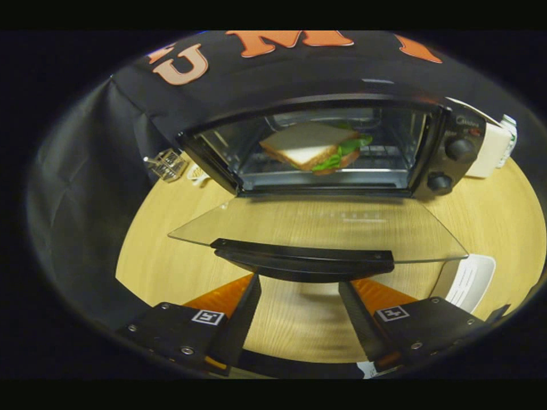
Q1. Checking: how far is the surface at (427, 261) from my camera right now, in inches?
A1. about 7.2 inches

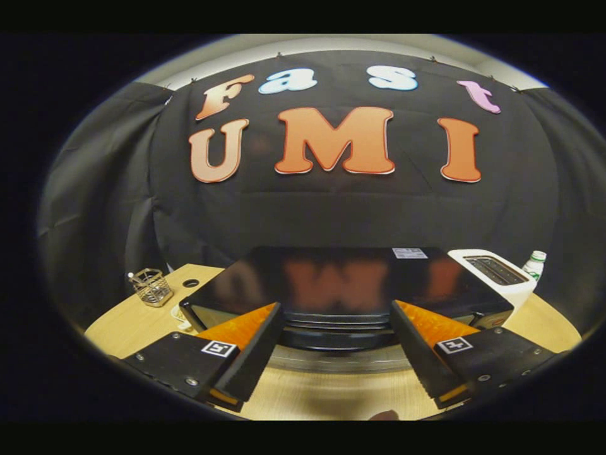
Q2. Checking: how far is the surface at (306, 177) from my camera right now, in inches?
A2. about 31.0 inches

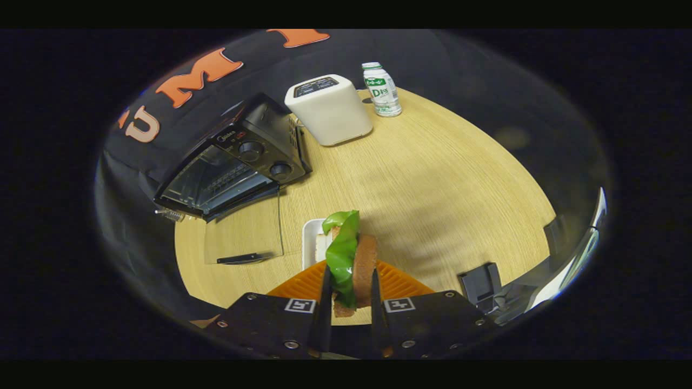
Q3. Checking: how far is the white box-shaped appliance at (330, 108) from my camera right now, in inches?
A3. about 10.3 inches

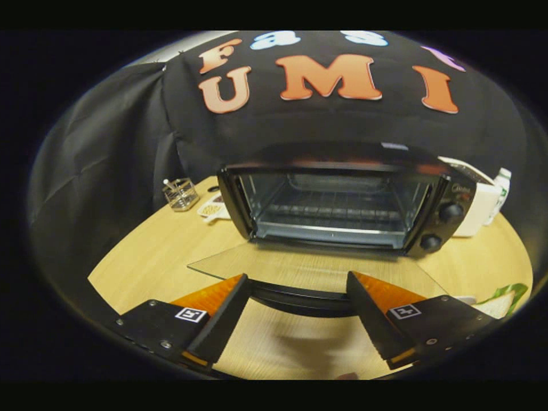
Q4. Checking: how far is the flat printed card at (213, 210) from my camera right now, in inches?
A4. about 22.9 inches

